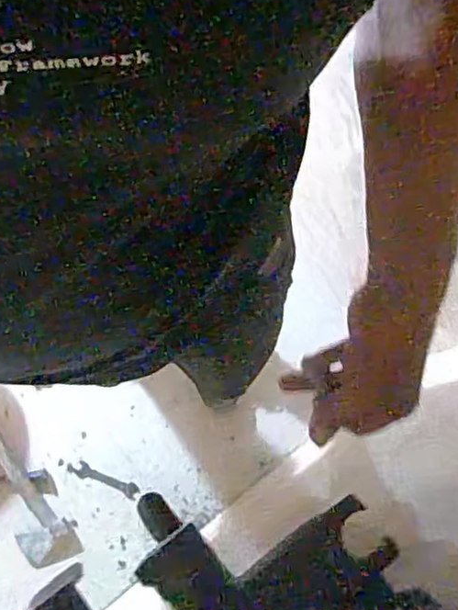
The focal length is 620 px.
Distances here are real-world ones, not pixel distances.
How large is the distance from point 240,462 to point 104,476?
0.298 meters

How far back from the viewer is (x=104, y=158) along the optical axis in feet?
1.335

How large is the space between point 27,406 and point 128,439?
0.790 feet

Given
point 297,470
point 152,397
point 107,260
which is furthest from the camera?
point 152,397

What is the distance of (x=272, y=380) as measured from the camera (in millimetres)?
1362

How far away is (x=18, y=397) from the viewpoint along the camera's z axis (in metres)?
1.362

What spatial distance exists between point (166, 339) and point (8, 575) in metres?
1.052

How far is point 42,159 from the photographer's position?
15.76 inches

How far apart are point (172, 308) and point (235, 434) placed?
37.21 inches

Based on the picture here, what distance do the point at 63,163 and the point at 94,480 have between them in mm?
1057

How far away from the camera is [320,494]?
120.4 cm

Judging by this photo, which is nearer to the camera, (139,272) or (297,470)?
(139,272)

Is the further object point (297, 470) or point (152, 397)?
point (152, 397)

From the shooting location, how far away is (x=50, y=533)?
1.294 metres

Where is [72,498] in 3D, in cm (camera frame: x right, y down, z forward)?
(-33.6, 41.6, 132.0)

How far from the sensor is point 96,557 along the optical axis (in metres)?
1.280

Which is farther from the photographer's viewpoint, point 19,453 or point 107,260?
point 19,453

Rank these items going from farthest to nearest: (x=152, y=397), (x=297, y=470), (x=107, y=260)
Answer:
(x=152, y=397), (x=297, y=470), (x=107, y=260)

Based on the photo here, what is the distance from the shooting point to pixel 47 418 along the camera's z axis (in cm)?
136.4

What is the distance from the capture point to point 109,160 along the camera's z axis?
0.408 metres

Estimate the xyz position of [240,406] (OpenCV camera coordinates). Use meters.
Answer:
(0.026, 0.222, 1.357)

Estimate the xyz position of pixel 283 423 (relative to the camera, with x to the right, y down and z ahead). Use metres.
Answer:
(0.113, 0.247, 1.306)

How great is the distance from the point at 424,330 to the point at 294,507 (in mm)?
855
